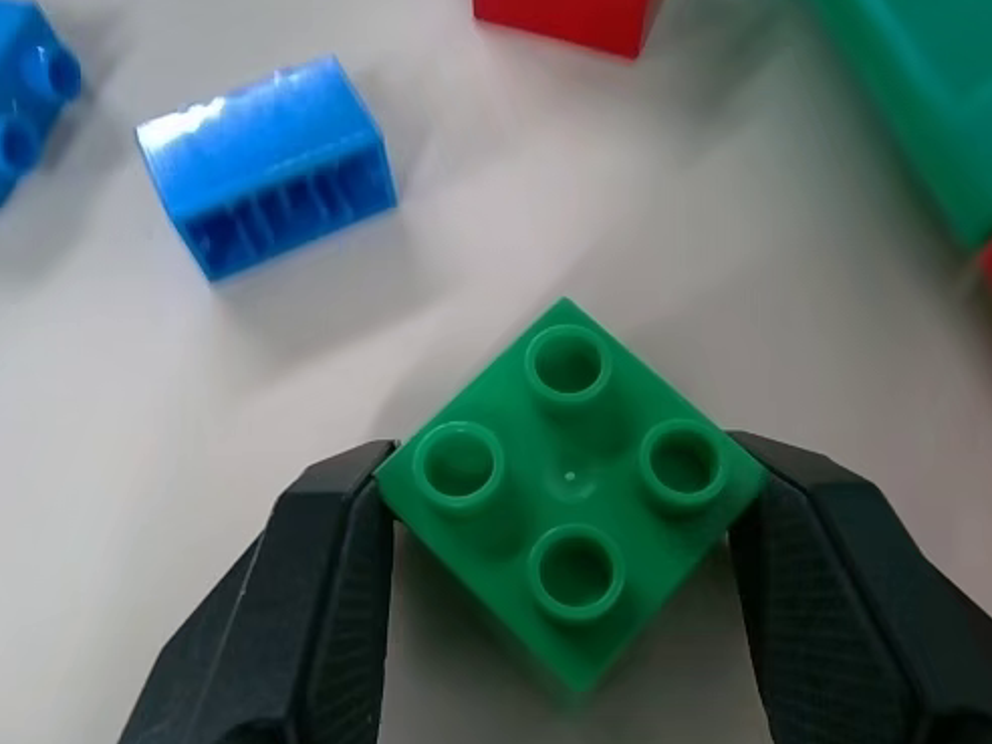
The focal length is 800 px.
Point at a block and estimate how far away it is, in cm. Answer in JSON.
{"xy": [569, 486], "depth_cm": 8.5}
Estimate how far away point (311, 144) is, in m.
0.11
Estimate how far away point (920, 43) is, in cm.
10.2
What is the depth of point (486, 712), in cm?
9.3
